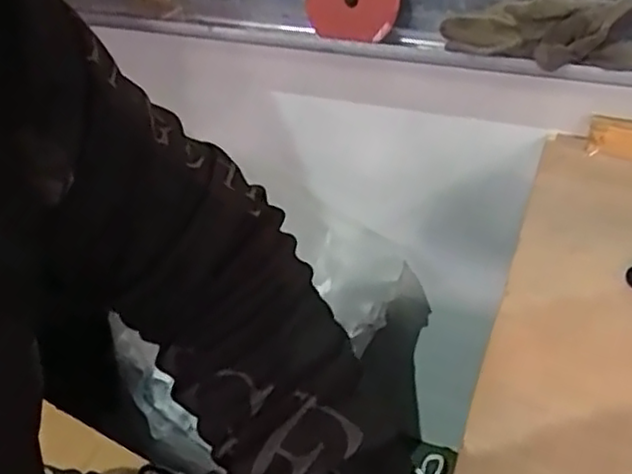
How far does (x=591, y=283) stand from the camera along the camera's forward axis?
55.1cm

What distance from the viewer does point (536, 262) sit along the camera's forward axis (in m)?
0.58

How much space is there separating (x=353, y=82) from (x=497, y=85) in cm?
16.2

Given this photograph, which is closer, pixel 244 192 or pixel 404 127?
pixel 244 192

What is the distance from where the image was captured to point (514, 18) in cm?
65.9

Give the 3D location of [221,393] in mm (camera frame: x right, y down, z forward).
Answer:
(-45, 74, 327)

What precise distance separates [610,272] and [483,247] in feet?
0.99

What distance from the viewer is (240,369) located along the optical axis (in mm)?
321

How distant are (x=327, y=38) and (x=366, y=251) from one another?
0.998 feet

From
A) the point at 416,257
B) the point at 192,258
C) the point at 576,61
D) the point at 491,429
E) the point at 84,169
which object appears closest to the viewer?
the point at 84,169

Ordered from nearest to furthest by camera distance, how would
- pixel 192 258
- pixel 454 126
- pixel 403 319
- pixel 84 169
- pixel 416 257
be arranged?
pixel 84 169
pixel 192 258
pixel 454 126
pixel 416 257
pixel 403 319

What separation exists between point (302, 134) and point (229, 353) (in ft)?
1.85

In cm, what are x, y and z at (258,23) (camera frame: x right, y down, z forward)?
(-6.7, -24.8, 78.8)

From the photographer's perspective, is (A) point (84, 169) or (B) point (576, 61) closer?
(A) point (84, 169)

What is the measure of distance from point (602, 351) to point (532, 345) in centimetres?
4.8

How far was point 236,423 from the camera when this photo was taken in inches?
12.77

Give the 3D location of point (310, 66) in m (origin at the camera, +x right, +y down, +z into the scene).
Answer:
(-0.006, -0.192, 0.765)

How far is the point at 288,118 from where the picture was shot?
2.772 ft

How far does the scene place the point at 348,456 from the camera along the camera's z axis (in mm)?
312

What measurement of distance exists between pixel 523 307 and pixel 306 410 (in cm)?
27.1

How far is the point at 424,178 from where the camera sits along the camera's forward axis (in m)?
0.84

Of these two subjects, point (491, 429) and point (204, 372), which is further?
point (491, 429)

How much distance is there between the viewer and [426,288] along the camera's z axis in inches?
36.86
